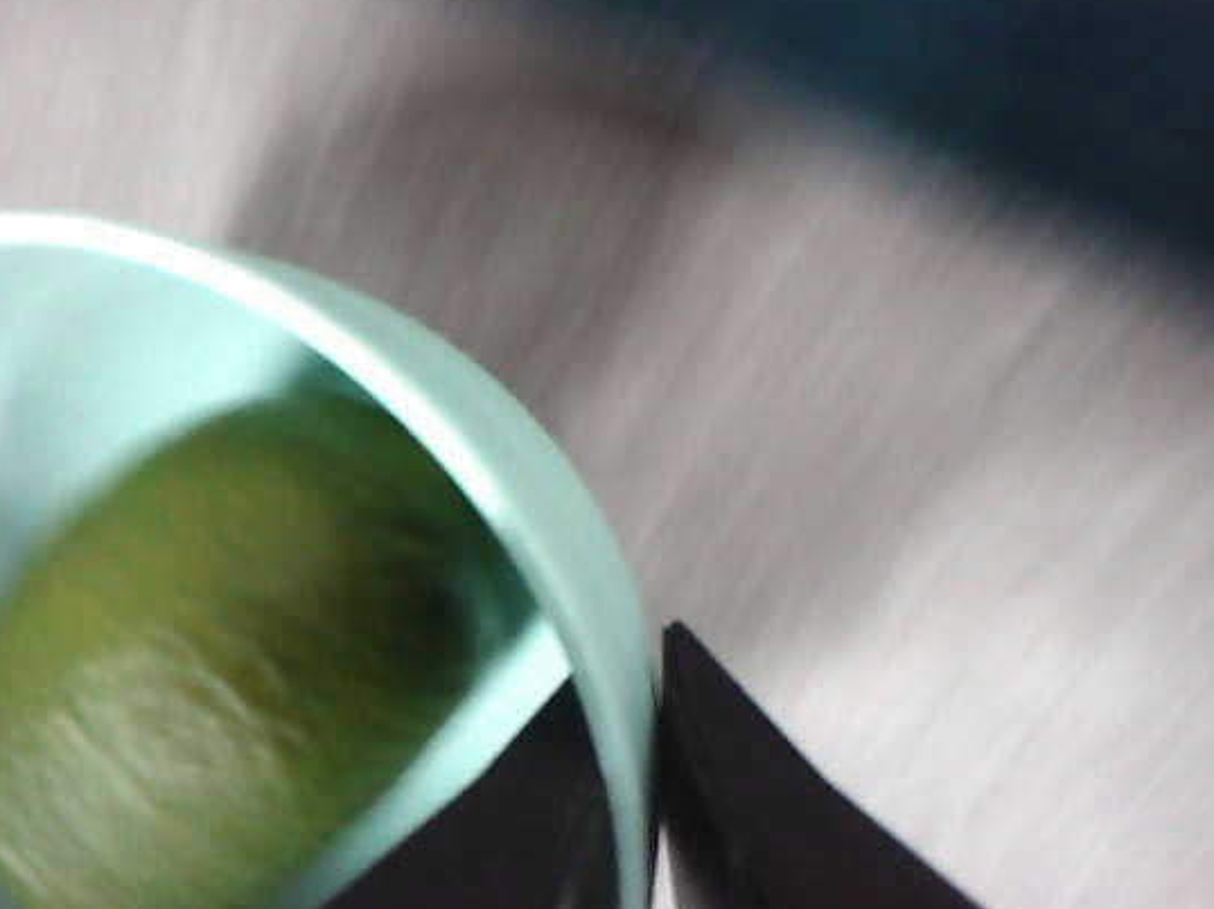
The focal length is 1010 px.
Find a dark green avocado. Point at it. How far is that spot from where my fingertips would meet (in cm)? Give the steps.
Where the fingertips would meet: at (651, 658), depth ≈ 12.3 cm
Dark green avocado: at (195, 666), depth ≈ 11.6 cm
Forward = object depth − fingertip depth = 11.6 − 12.3 = -0.7 cm
Right of the fingertips ≈ -5.2 cm
Down from the fingertips ≈ -0.1 cm
Straight-line distance = √(forward² + right² + down²) = √((-0.7)² + (-5.2)² + (-0.1)²) = 5.2 cm
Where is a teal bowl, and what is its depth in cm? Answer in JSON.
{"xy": [465, 438], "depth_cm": 9.2}
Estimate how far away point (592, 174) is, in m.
0.150
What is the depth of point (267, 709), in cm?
11.7
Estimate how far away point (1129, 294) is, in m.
0.138
